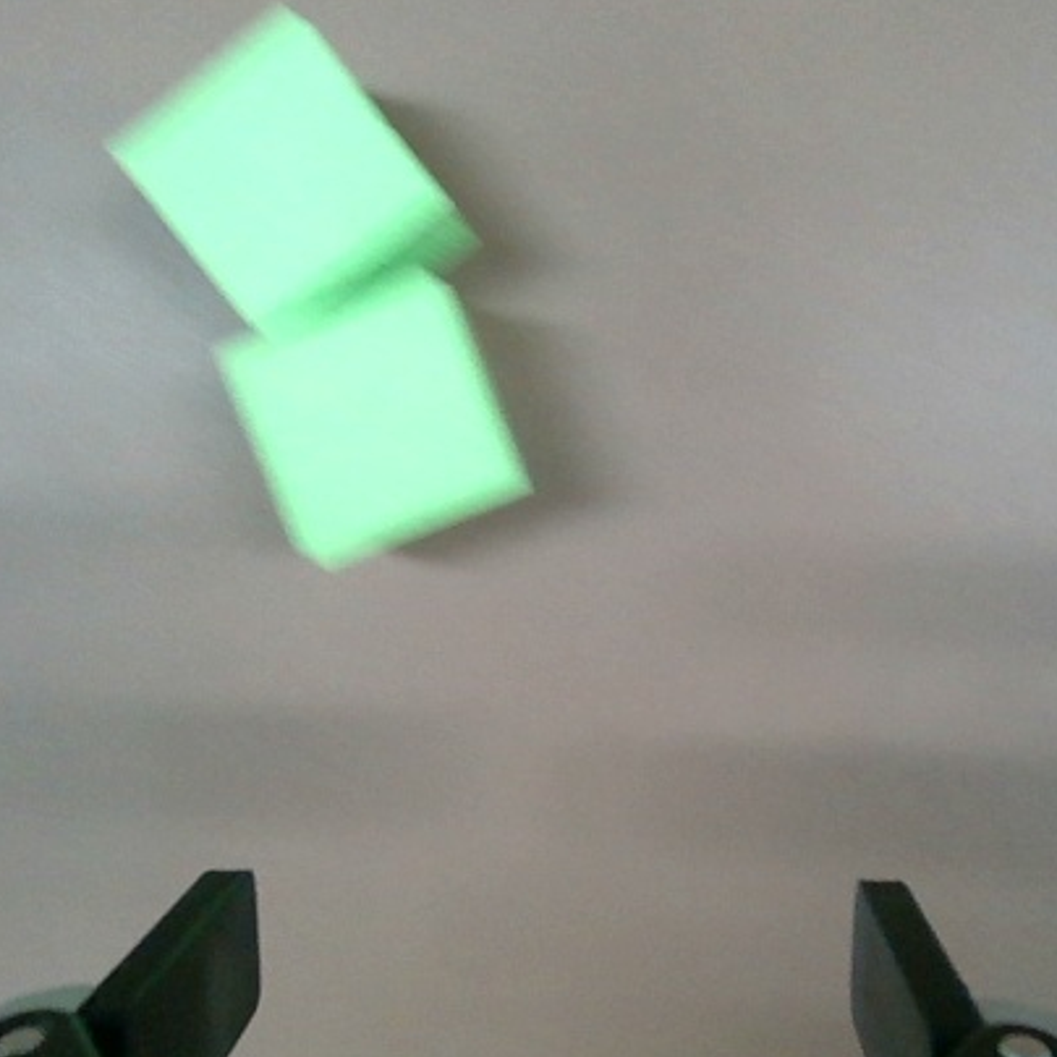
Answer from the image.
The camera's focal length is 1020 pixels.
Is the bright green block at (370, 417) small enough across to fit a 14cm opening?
yep

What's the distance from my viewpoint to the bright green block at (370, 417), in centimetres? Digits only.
27.4

